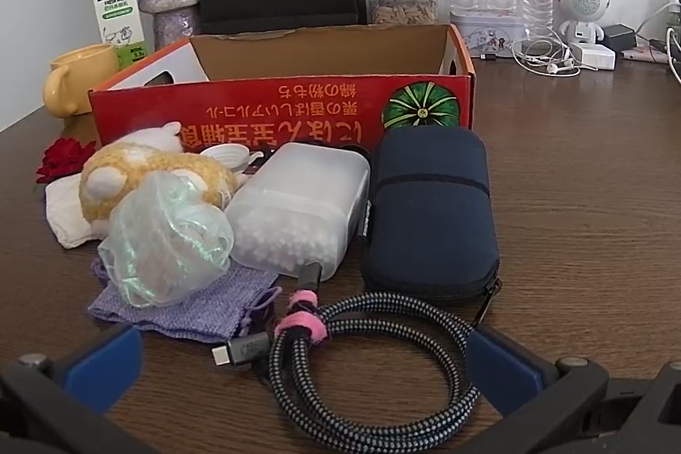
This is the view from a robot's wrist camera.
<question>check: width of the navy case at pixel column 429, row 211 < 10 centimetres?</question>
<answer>Yes.</answer>
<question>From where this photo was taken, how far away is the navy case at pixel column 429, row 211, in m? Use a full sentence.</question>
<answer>From where the picture was taken, the navy case at pixel column 429, row 211 is about 0.258 metres away.</answer>
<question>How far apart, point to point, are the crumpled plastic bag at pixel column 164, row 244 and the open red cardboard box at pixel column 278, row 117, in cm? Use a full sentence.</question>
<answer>The distance from the crumpled plastic bag at pixel column 164, row 244 to the open red cardboard box at pixel column 278, row 117 is 19.0 centimetres.</answer>
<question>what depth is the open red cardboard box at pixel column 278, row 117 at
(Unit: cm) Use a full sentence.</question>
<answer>The distance between the lens and the open red cardboard box at pixel column 278, row 117 is 38.6 centimetres.</answer>
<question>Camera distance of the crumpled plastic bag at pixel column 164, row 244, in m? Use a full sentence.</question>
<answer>The crumpled plastic bag at pixel column 164, row 244 appears at a camera distance of 0.224 metres.</answer>
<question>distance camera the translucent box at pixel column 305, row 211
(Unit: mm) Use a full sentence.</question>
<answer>In this image, the depth of the translucent box at pixel column 305, row 211 is roughly 255 millimetres.</answer>
